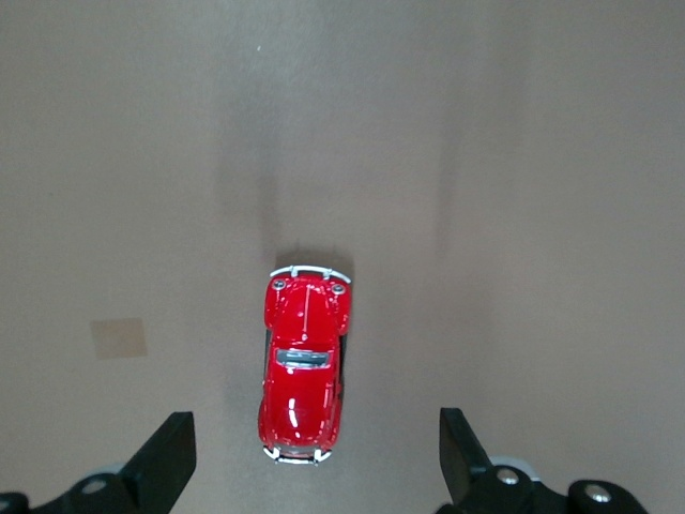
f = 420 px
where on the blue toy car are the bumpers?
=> the car is red, not blue; they're at its front and back ends
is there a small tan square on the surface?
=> yes, there's a tan square on the left side.
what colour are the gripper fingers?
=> black
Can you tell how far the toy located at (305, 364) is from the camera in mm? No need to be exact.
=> 209
